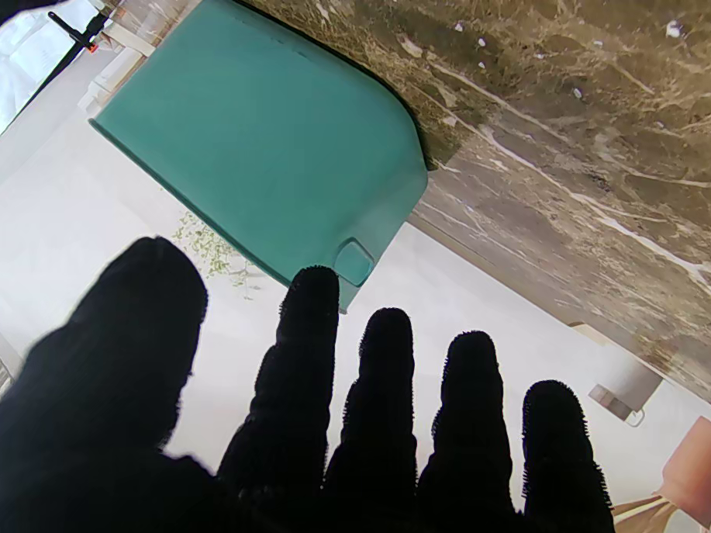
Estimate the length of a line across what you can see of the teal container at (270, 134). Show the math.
Physical size ≈ 14.2 cm
Edge pixels: (210, 226), (344, 62)
Size in the image = √((344 − 210)² + (226 − 62)²) = 212 px
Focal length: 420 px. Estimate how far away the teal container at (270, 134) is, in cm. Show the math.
Distance = focal length × physical size / size in the image = 420 × 14.2 / 212 = 28.1 cm
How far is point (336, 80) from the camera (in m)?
0.282
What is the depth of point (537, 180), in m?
0.267
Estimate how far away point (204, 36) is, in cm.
32.0
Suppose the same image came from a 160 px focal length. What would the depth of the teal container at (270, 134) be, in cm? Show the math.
Distance = focal length × physical size / size in the image = 160 × 14.2 / 212 = 10.7 cm
